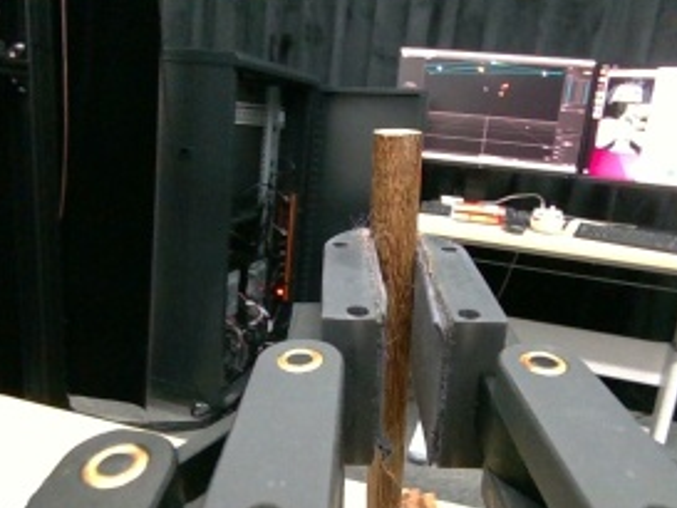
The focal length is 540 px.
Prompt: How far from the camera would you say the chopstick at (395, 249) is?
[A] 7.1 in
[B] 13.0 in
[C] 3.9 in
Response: C

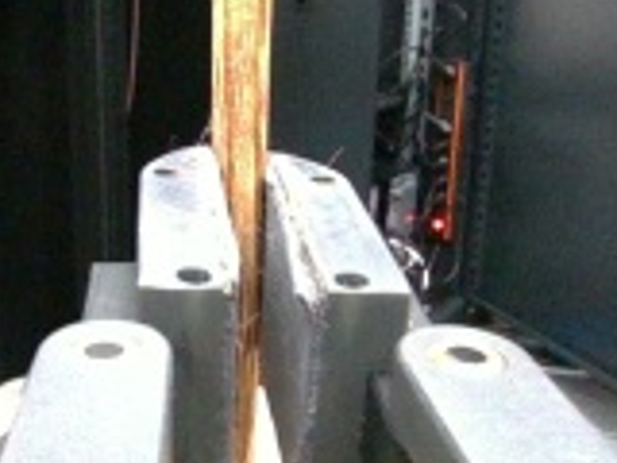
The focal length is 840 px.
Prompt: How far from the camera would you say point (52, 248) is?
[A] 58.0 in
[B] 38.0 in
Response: A

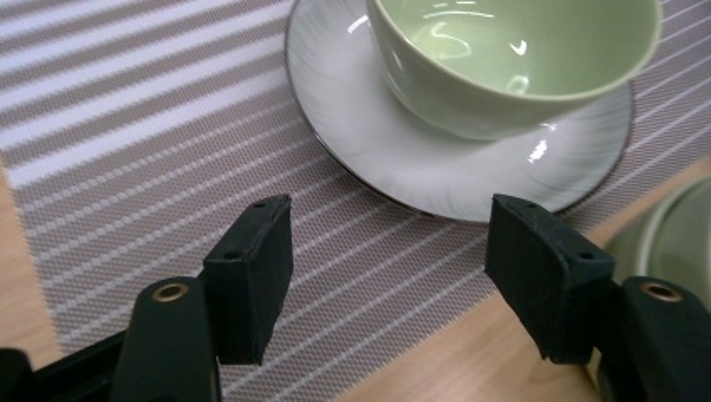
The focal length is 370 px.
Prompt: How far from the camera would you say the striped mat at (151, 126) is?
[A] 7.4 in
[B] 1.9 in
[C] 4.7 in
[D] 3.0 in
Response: A

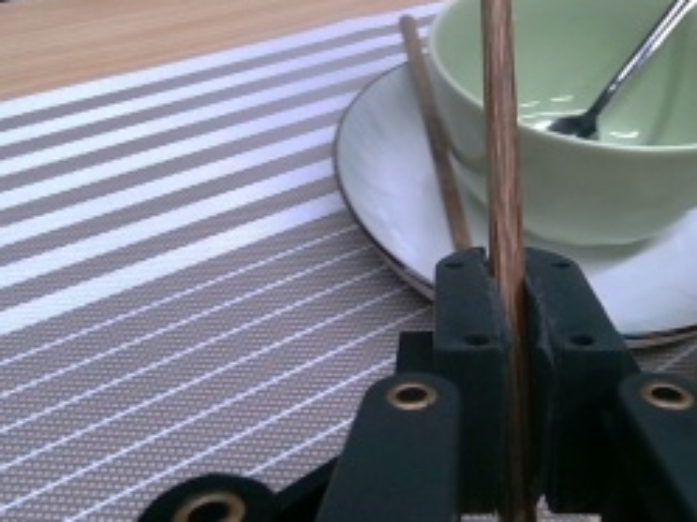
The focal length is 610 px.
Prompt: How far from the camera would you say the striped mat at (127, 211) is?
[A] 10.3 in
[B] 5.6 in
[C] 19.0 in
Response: A

